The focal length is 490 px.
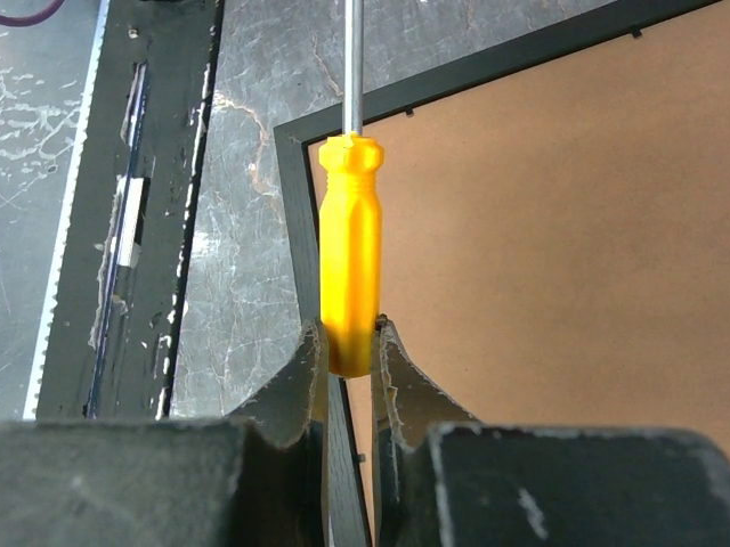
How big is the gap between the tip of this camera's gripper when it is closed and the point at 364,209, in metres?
0.041

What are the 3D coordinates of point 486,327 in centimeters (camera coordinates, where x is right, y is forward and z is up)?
(6.2, 25.4, -2.8)

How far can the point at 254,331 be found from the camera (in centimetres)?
32.0

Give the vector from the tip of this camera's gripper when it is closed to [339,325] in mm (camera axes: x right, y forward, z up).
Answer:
(-3, -20, 4)

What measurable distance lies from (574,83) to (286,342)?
22.2 centimetres

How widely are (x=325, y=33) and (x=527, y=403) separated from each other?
280 mm

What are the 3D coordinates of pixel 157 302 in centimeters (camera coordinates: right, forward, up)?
(-14.8, 34.9, -2.1)

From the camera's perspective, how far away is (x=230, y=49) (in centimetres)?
37.6

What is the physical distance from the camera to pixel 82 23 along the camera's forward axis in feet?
1.428

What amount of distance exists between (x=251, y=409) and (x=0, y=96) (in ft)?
1.730

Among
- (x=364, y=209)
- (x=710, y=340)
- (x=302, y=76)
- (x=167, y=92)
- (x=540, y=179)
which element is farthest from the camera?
(x=167, y=92)

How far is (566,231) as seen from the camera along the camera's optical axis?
0.251 metres

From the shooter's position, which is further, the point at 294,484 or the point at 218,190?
the point at 218,190

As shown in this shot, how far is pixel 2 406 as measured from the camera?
0.375 meters

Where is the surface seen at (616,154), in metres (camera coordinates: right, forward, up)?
(0.127, 0.250, 0.060)

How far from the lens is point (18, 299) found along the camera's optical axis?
39.2 cm

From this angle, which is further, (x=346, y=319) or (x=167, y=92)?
(x=167, y=92)

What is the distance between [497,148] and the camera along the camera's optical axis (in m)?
0.271

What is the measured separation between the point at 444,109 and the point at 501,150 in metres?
0.043

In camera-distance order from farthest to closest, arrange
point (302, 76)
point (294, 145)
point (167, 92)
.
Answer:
point (167, 92), point (302, 76), point (294, 145)

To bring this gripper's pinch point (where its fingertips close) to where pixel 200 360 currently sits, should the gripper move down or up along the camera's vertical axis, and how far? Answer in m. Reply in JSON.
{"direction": "down", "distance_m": 0.041}

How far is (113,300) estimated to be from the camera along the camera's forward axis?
14.21 inches

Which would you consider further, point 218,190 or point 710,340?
point 218,190

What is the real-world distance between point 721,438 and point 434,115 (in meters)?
0.213

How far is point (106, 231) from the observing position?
0.375 meters

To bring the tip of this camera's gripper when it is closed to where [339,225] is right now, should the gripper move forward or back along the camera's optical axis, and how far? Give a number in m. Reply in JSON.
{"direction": "back", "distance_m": 0.022}

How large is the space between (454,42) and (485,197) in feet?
0.384
